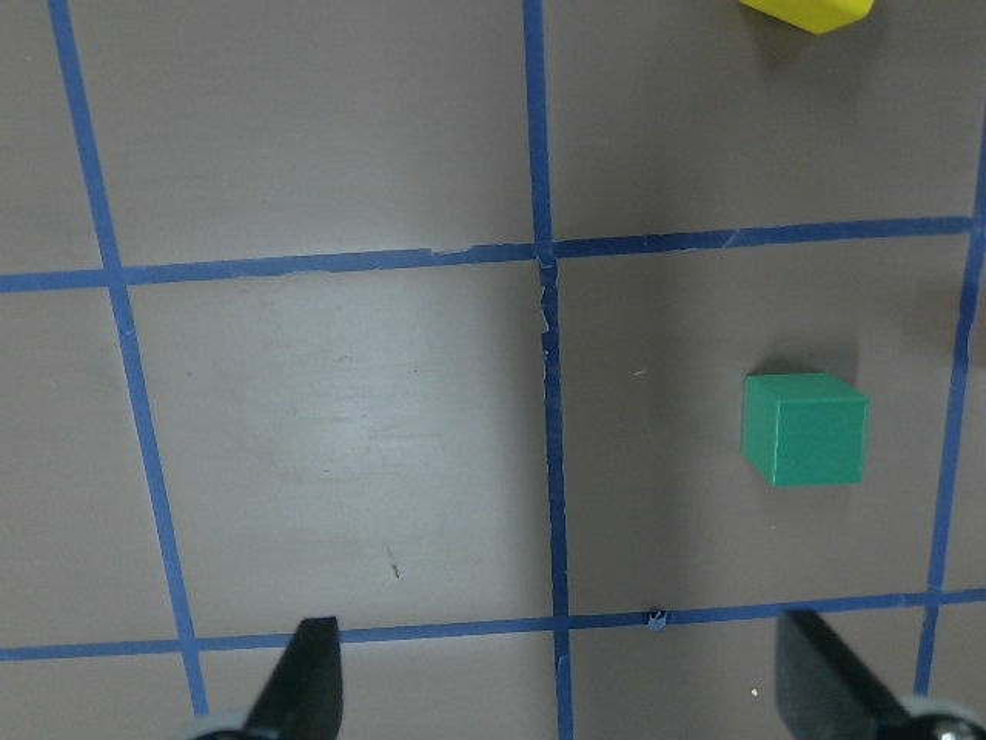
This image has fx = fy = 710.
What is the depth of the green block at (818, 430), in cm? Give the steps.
Real span ≈ 6.5 cm
Endpoints: (743, 430), (868, 430)
Span in pixels = 868 - 743 = 125 px
Depth = focal length × real span / span in pixels = 710 × 6.5 / 125 = 36.9 cm
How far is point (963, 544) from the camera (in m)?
0.449
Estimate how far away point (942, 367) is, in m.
0.417
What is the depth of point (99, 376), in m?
0.412
